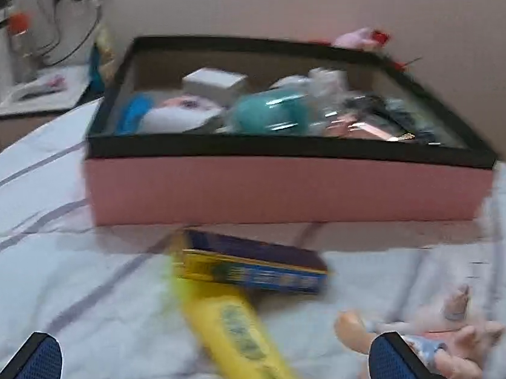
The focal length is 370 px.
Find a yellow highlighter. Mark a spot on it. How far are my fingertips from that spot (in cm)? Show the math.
Where the fingertips would meet: pixel (210, 325), depth ≈ 13.1 cm
Yellow highlighter: pixel (219, 314), depth ≈ 15.4 cm
Forward = object depth − fingertip depth = 15.4 − 13.1 = 2.3 cm
Right of the fingertips ≈ 0.4 cm
Down from the fingertips ≈ 0.2 cm
Straight-line distance = √(forward² + right² + down²) = √(2.3² + 0.4² + 0.2²) = 2.3 cm
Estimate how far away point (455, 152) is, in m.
0.198
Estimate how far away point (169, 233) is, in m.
0.210
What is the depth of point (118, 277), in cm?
18.3
